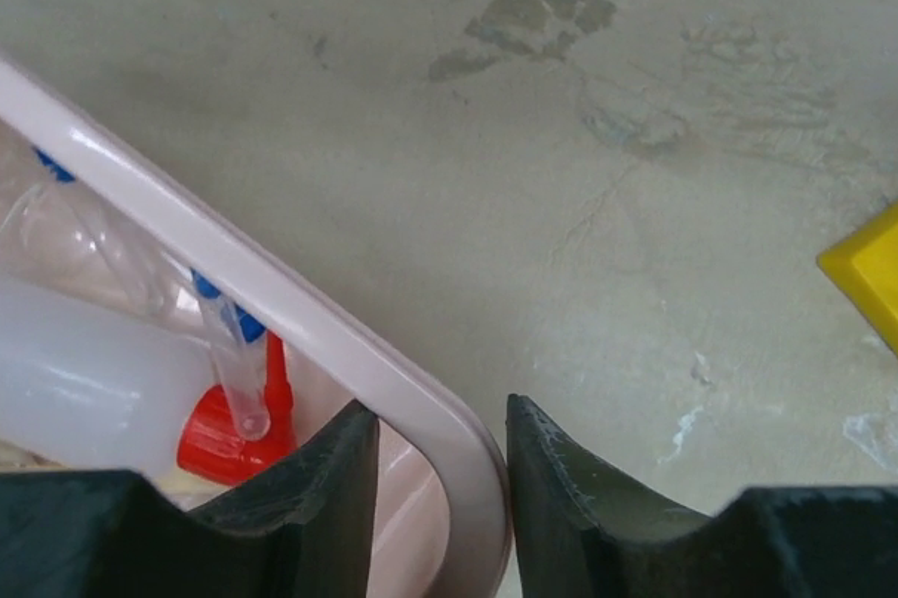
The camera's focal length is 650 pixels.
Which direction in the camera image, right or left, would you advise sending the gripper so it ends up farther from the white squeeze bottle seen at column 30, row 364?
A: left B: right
B
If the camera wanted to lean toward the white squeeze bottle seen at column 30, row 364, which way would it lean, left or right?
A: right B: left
B
